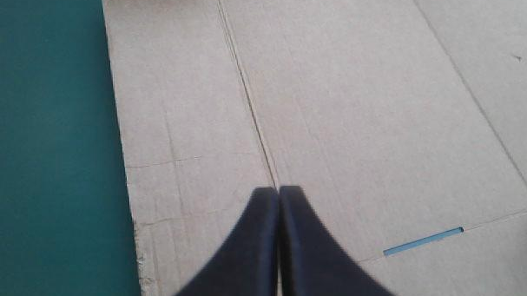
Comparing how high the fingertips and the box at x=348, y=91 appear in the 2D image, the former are lower.
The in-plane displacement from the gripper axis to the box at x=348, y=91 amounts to 57 millimeters right and 36 millimeters down.
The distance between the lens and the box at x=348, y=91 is 330 millimeters.
